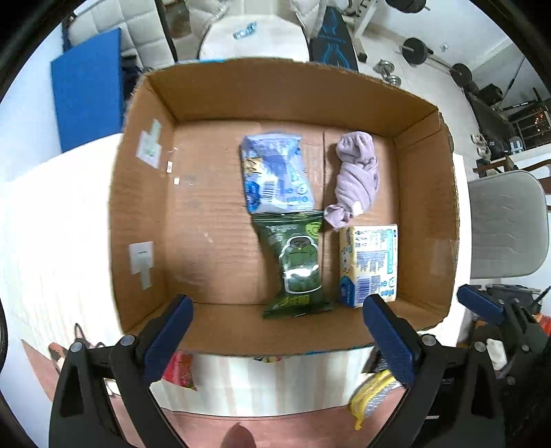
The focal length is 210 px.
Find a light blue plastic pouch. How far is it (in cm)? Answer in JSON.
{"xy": [274, 173], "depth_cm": 25.4}
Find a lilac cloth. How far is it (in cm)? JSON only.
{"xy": [356, 189], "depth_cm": 23.0}
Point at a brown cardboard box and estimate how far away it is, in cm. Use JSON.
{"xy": [209, 257], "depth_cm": 26.8}
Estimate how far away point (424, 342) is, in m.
0.06
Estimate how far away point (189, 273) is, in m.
0.26
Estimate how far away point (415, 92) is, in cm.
110.5
